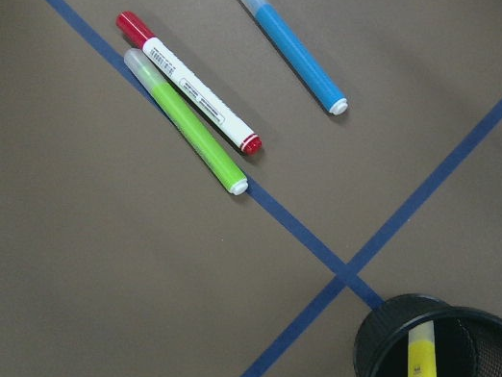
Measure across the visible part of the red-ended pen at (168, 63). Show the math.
Actual size ≈ 14.7 cm
Endpoints: (119, 15), (257, 150)
Apparent size = √((257 − 119)² + (150 − 15)²) = 193 px
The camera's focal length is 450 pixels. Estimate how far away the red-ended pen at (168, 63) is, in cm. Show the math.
Distance from the camera = focal length × actual size / apparent size = 450 × 14.7 / 193 = 34.3 cm
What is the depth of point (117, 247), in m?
0.315
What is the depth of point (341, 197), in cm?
31.6
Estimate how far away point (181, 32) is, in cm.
34.1
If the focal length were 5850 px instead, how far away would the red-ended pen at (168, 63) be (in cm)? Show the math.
Distance from the camera = focal length × actual size / apparent size = 5850 × 14.7 / 193 = 445.6 cm
